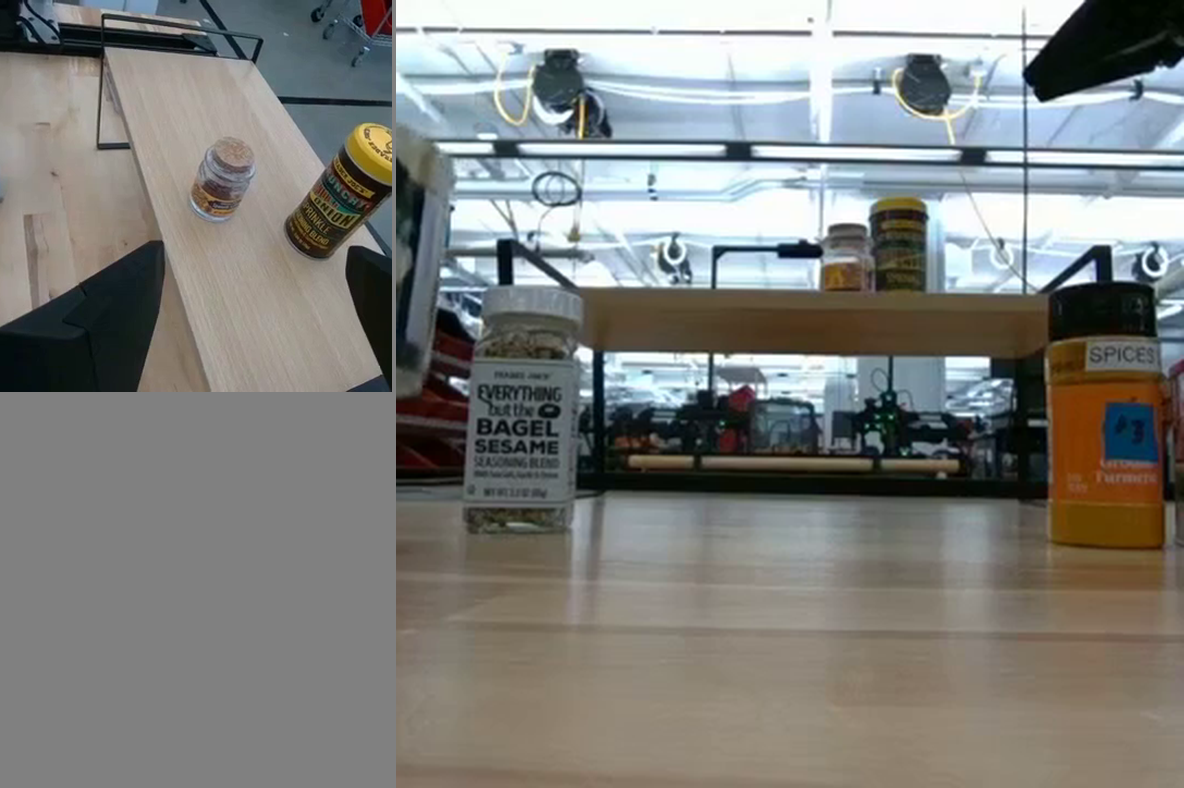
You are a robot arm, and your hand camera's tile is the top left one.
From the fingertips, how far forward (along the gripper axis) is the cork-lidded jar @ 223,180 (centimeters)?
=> About 14.7 cm
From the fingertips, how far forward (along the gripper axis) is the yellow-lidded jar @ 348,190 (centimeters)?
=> About 12.9 cm
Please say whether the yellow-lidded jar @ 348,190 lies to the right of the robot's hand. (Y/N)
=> Y
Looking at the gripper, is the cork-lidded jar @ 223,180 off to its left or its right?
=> Left
